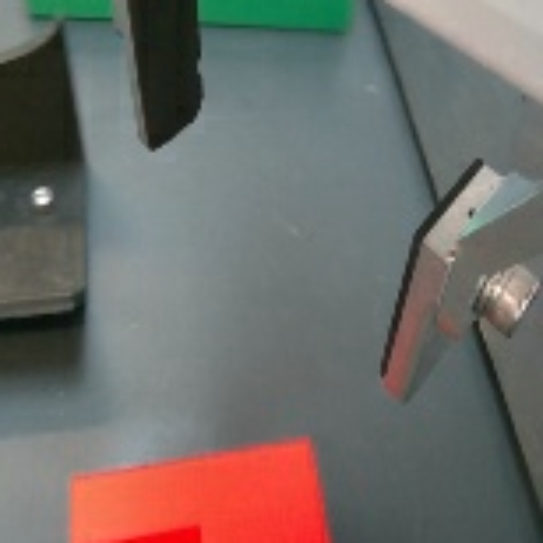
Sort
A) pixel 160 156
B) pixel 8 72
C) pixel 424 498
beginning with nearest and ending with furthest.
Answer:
pixel 424 498 → pixel 8 72 → pixel 160 156

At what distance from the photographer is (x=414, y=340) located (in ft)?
0.413

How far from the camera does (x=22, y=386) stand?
0.256 metres

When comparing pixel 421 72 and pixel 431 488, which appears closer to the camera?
pixel 431 488

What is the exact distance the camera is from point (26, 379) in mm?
258

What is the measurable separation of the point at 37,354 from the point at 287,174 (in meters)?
0.165

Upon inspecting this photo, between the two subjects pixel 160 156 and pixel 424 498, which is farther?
pixel 160 156

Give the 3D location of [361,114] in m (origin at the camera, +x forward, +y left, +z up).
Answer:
(0.375, -0.059, 0.077)

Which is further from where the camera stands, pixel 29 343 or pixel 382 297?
pixel 382 297

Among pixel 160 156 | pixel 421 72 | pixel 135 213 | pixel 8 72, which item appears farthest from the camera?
pixel 421 72

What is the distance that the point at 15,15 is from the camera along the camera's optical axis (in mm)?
388

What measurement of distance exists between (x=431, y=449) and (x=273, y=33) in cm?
25.2

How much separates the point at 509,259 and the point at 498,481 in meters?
0.184

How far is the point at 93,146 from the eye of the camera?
13.24 inches

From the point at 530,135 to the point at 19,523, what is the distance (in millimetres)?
222

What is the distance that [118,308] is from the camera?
0.283m

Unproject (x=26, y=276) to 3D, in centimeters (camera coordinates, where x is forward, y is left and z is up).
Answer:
(27.7, 12.6, -0.2)

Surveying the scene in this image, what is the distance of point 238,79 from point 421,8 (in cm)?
31.2

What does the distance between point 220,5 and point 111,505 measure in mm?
280

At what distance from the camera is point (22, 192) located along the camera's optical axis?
0.303 meters

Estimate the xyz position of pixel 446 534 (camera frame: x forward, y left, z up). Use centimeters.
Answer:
(24.4, -7.9, -8.9)

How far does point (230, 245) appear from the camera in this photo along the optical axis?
31.1 centimetres

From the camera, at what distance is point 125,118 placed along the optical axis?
0.350m
